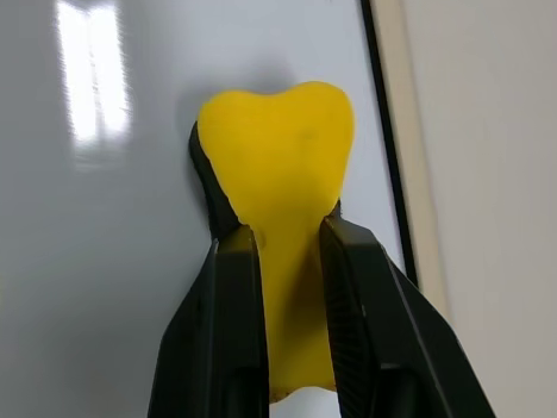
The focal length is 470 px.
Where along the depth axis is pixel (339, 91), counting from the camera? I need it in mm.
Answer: I'd estimate 105 millimeters.
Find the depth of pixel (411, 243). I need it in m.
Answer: Roughly 0.138 meters.
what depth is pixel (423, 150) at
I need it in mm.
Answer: 141 millimeters.
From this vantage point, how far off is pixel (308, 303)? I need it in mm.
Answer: Its depth is about 101 millimeters.
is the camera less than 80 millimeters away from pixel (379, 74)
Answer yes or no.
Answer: no
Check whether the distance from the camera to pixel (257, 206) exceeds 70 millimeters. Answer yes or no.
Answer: yes
